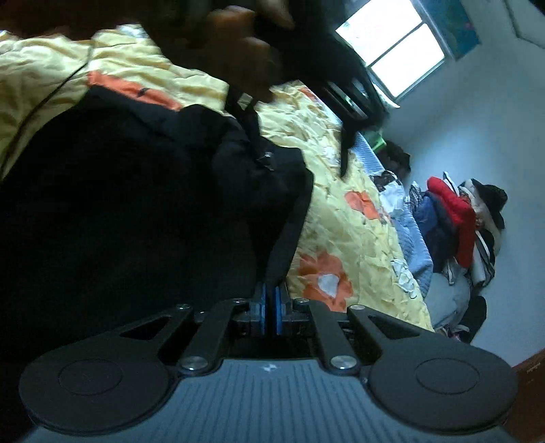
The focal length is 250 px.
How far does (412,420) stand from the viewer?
33 millimetres

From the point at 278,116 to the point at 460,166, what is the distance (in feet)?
8.009

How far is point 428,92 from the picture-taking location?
2071 millimetres

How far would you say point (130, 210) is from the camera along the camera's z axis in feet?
0.548

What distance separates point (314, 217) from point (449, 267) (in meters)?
1.664

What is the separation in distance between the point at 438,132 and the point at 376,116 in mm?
2904

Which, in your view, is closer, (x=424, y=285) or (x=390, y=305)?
(x=390, y=305)

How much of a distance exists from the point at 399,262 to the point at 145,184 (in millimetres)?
524

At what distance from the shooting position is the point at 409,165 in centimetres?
248.7

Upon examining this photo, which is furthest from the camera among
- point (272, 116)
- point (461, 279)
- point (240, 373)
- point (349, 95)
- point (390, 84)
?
point (390, 84)

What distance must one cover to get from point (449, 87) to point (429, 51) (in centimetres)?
52.4

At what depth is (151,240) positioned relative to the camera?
173 mm

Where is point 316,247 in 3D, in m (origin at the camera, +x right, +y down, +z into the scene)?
(0.054, 0.024, 0.312)

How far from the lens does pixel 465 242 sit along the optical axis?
1376 mm

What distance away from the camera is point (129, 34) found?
0.293 m

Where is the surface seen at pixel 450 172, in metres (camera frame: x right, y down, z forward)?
(1.794, -0.555, 2.068)

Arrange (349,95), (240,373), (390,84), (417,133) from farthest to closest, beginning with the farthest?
1. (417,133)
2. (390,84)
3. (349,95)
4. (240,373)

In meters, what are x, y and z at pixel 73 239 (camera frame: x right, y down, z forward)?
(-0.126, 0.007, 0.125)

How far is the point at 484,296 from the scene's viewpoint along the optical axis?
153.2 cm

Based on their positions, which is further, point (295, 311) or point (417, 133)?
point (417, 133)

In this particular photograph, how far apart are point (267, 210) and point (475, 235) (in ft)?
6.187

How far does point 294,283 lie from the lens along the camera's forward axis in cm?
24.7

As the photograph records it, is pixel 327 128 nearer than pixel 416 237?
Yes
